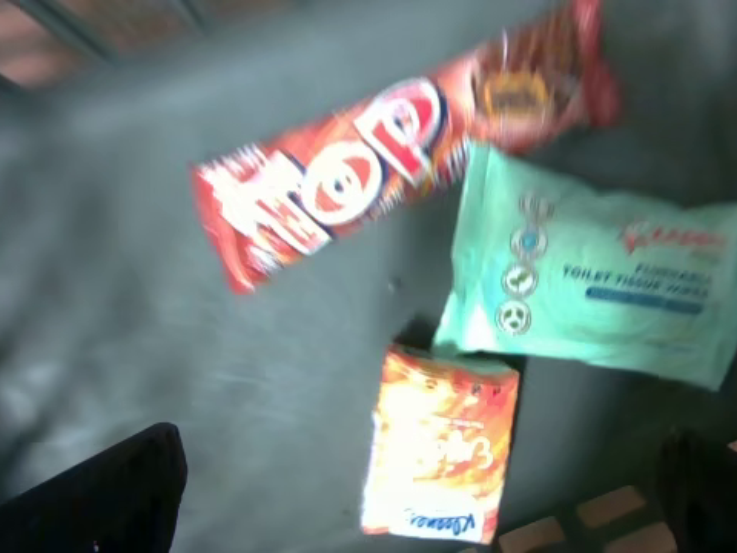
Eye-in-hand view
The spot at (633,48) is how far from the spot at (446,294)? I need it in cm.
~13.1 cm
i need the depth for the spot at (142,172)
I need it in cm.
~20.8 cm
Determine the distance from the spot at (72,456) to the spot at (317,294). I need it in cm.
~12.3 cm
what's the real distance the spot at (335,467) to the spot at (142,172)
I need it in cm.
~14.7 cm
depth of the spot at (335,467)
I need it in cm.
~22.1 cm
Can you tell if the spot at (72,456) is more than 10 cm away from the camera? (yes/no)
yes
